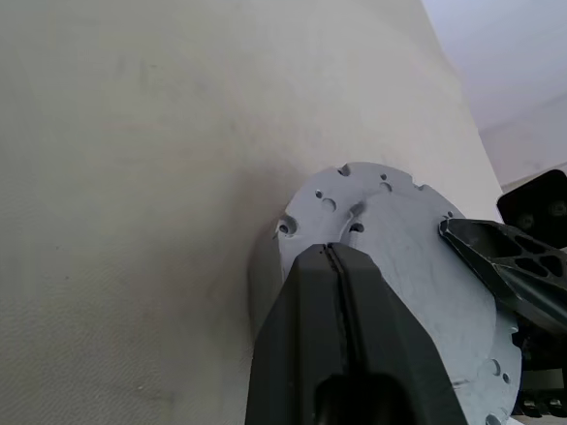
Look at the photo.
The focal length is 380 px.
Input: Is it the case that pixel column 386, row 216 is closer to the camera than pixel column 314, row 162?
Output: yes
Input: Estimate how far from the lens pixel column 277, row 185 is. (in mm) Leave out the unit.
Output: 169
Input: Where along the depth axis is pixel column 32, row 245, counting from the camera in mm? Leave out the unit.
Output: 95
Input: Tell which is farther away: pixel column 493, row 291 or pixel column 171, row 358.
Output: pixel column 493, row 291
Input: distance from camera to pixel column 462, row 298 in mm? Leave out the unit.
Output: 121
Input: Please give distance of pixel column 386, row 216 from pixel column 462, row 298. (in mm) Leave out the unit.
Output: 36
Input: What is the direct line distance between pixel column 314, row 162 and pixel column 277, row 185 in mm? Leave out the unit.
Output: 37
